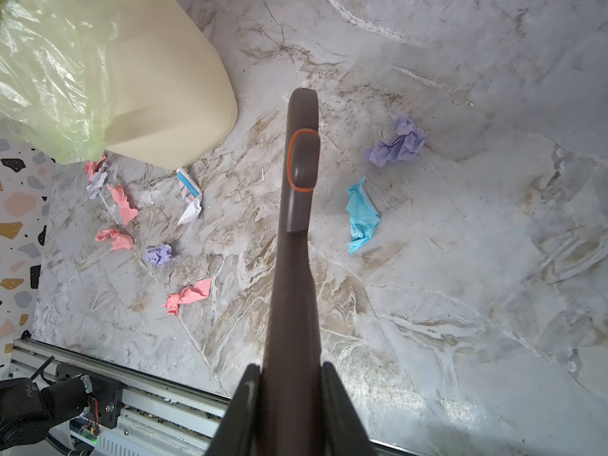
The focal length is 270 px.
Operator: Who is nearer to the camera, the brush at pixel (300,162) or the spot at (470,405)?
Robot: the brush at pixel (300,162)
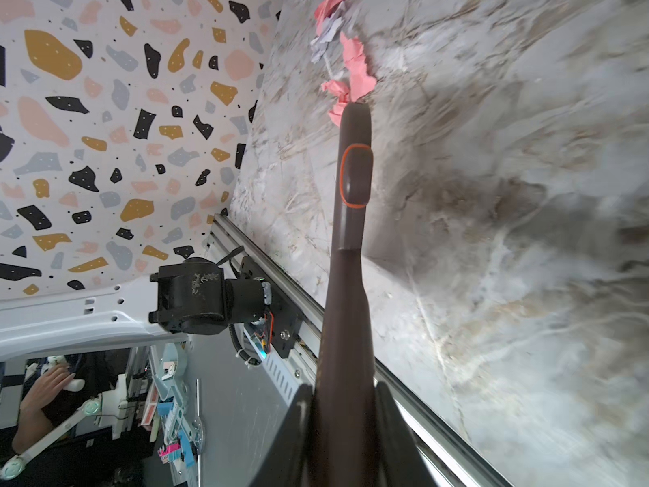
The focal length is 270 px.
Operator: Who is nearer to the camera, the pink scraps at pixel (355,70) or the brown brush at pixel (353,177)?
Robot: the brown brush
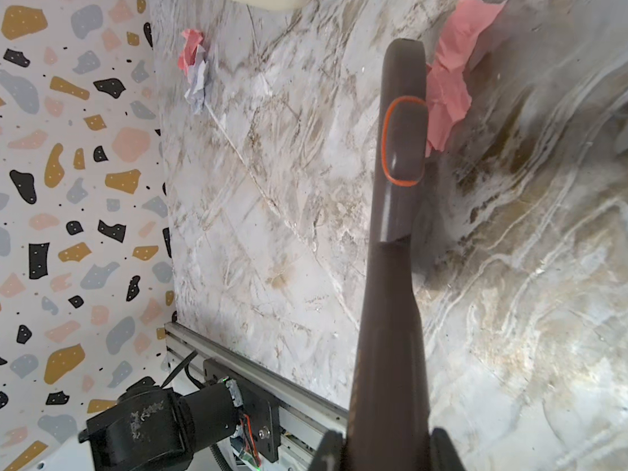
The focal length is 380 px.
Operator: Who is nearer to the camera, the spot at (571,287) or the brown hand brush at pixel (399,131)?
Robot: the brown hand brush at pixel (399,131)
